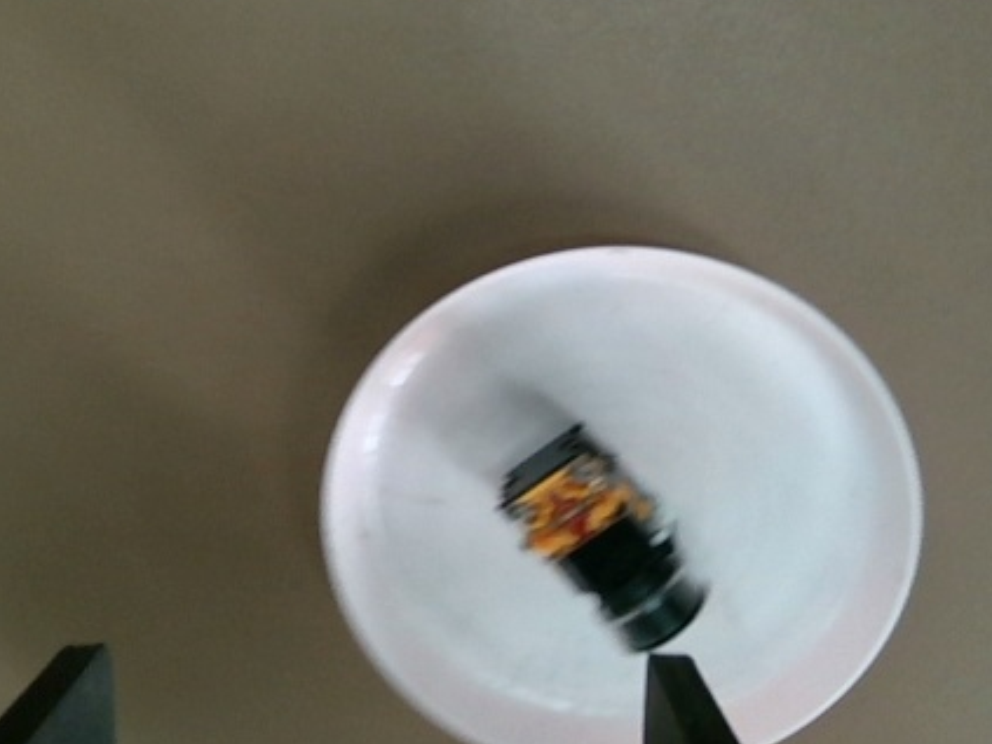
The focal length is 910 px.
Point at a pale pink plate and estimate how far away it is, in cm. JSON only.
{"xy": [768, 411], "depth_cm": 28.2}
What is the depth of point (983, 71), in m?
0.254
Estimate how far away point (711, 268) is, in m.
0.264
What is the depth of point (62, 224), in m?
0.300
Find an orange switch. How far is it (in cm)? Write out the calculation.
Pixel: (594, 533)
Edge pixels: (528, 461), (690, 624)
Apparent size = √((690 - 528)² + (624 - 461)²) = 230 px
Actual size ≈ 6.9 cm
Distance = focal length × actual size / apparent size = 910 × 6.9 / 230 = 27.3 cm
